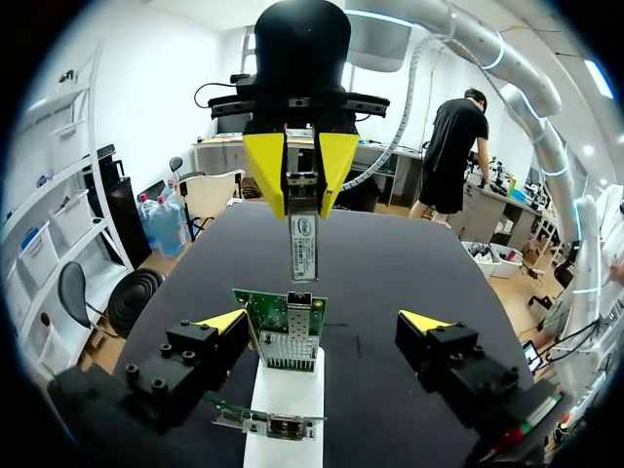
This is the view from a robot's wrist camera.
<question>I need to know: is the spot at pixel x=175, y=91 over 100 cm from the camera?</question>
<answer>Yep.</answer>
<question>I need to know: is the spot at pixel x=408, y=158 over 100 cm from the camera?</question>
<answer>Yep.</answer>
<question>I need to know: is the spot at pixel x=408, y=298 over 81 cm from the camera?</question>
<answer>Nope.</answer>
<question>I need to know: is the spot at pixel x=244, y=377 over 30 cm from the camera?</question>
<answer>Nope.</answer>
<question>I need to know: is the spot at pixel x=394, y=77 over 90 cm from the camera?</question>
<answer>Yep.</answer>
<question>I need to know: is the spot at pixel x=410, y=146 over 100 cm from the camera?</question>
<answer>Yep.</answer>
